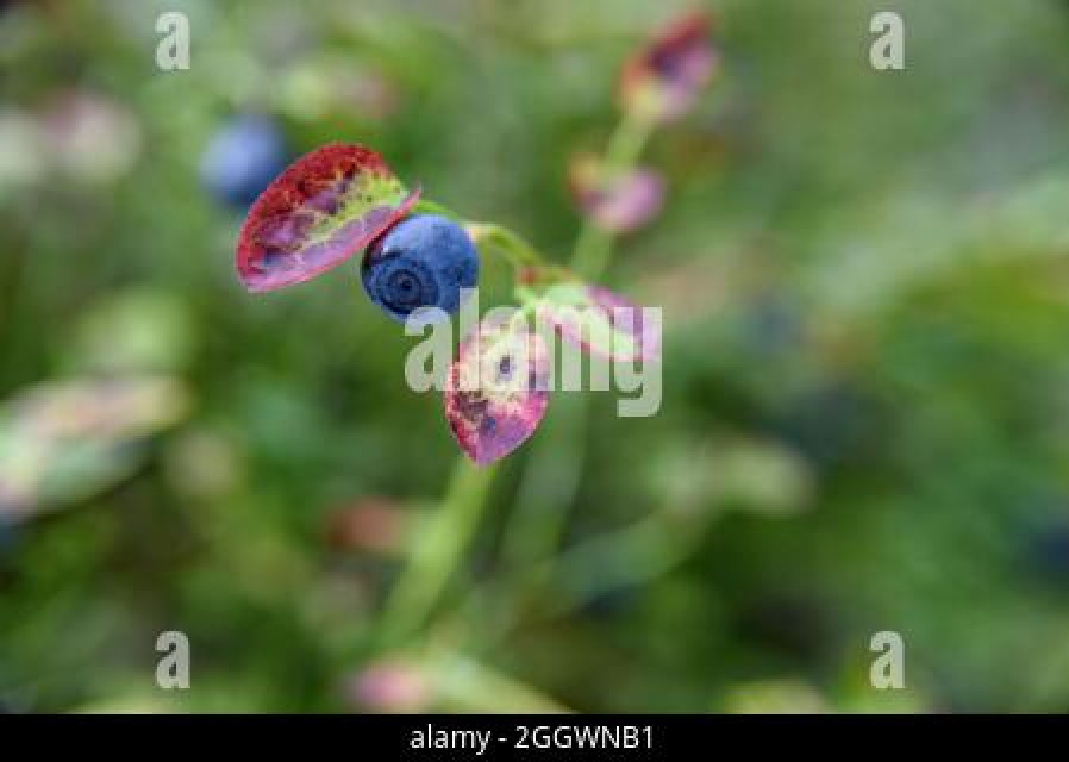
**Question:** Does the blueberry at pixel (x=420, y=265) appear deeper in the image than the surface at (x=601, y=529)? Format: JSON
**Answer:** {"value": false}

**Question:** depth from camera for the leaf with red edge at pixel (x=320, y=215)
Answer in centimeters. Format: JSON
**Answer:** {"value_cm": 13.0}

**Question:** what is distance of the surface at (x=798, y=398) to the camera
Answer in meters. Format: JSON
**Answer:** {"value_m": 0.218}

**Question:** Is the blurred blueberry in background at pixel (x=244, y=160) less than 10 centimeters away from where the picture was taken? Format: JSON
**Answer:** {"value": false}

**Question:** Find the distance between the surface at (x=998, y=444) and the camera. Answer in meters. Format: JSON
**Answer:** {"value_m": 0.223}

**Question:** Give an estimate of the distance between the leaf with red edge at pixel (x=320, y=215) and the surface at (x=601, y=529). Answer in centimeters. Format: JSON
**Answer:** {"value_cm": 9.2}

